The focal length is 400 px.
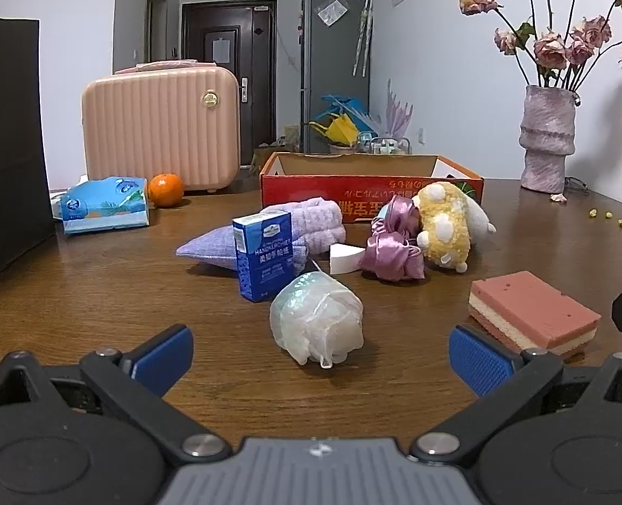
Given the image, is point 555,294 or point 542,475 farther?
point 555,294

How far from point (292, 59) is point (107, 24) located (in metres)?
2.688

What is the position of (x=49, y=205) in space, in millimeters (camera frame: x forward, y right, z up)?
(505, -390, 65)

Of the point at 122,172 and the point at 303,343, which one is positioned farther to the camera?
the point at 122,172

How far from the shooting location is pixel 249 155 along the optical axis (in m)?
4.942

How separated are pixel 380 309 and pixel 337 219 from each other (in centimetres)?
13.6

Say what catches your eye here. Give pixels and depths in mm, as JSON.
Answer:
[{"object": "blue tissue pack", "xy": [103, 205], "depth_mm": 519}, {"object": "lilac rolled towel", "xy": [313, 223], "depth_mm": 441}, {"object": "purple satin scrunchie", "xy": [391, 249], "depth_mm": 383}, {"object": "yellow-and-white plush toy", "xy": [449, 227], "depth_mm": 400}, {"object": "pink sponge", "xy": [533, 311], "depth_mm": 278}, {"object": "lilac pouch", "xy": [211, 249], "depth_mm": 405}]

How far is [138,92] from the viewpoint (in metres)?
0.636

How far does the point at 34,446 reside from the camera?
51 mm

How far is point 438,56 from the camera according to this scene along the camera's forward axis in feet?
5.783

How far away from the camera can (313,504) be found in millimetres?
48

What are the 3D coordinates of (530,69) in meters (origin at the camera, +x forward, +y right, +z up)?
(1.069, 0.712, 0.587)

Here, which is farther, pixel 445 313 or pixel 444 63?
pixel 444 63

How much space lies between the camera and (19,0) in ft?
6.659

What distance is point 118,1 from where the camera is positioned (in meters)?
2.281

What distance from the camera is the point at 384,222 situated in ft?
1.417

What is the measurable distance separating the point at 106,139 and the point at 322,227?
1.584 feet

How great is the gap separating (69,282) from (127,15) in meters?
3.082
